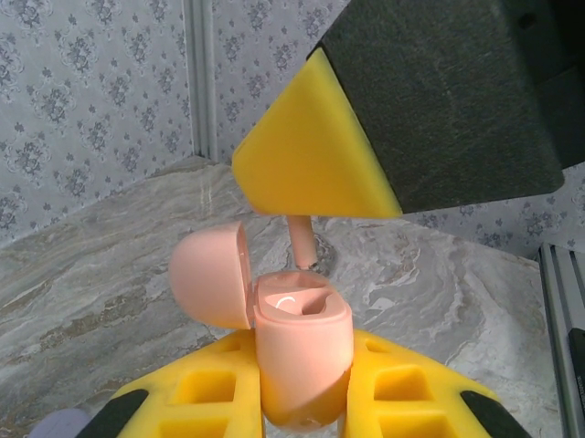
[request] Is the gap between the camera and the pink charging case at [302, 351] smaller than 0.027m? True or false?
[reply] False
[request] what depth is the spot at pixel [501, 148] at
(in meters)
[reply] Roughly 0.066m from the viewpoint.
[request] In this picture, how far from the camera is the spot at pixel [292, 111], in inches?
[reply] Close to 2.7in.
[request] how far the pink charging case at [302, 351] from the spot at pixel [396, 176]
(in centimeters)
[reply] 3.7cm
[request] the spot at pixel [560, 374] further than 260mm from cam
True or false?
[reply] True
